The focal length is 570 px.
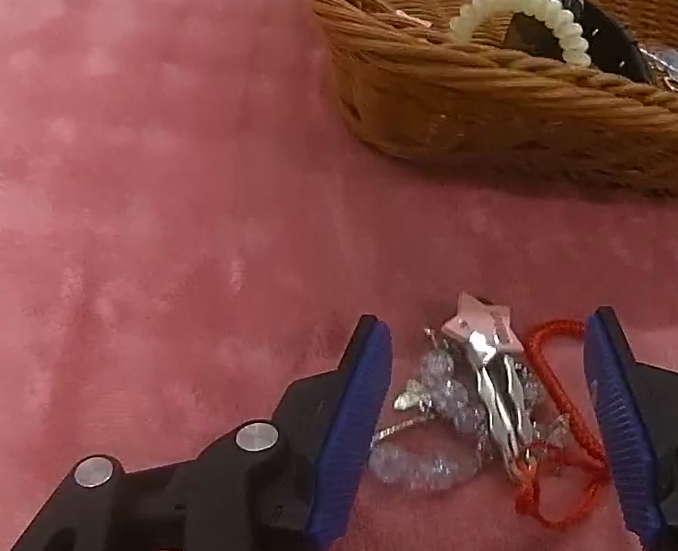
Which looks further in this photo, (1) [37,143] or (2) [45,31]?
(2) [45,31]

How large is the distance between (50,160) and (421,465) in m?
0.140

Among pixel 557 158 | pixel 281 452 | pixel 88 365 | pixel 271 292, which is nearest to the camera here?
pixel 281 452

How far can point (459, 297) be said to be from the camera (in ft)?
0.528

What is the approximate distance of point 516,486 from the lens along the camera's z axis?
135 millimetres

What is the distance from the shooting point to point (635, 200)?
209 mm

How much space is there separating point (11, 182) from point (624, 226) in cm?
21.9

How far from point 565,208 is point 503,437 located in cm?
9.9

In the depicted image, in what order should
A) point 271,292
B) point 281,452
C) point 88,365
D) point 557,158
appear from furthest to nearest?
1. point 557,158
2. point 271,292
3. point 88,365
4. point 281,452

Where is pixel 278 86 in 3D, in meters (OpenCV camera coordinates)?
(-0.025, -0.069, 0.204)

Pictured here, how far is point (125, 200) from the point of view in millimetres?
161

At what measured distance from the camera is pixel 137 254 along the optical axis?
0.152 metres

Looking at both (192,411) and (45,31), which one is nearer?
(192,411)

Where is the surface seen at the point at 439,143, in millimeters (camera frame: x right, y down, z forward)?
(32, -43, 178)

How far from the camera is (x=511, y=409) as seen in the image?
14.4 cm

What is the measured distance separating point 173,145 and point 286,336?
0.244 feet

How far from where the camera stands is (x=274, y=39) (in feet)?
0.721

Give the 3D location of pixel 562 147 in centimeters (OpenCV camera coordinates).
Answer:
(7.6, -4.3, 17.9)

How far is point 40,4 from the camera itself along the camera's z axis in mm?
203

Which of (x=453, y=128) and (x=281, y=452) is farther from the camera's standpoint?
(x=453, y=128)

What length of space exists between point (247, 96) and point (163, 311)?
0.091 meters

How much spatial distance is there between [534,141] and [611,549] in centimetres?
13.0

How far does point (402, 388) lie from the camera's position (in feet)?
0.482
